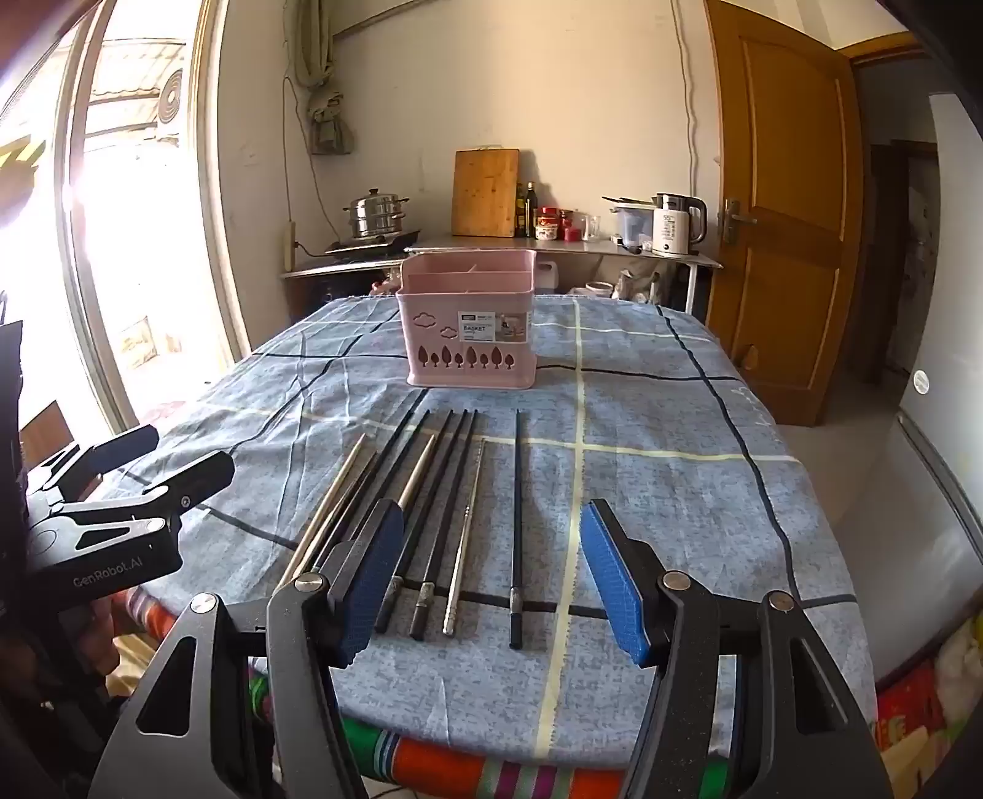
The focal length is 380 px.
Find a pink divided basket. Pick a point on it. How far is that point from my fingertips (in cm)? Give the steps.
Where the fingertips would meet: pixel (491, 517), depth ≈ 12.9 cm
Pink divided basket: pixel (466, 303), depth ≈ 37.6 cm
Ahead = object depth − fingertip depth = 37.6 − 12.9 = 24.7 cm
Right of the fingertips ≈ -2.4 cm
Down from the fingertips ≈ -14.8 cm
Distance = √(ahead² + right² + down²) = √(24.7² + (-2.4)² + (-14.8)²) = 28.9 cm
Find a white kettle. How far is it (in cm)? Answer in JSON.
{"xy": [674, 231], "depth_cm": 111.1}
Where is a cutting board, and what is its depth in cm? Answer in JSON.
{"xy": [486, 176], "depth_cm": 149.9}
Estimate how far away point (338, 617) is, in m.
0.067
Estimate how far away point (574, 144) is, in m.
1.377
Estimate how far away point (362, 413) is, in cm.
37.8
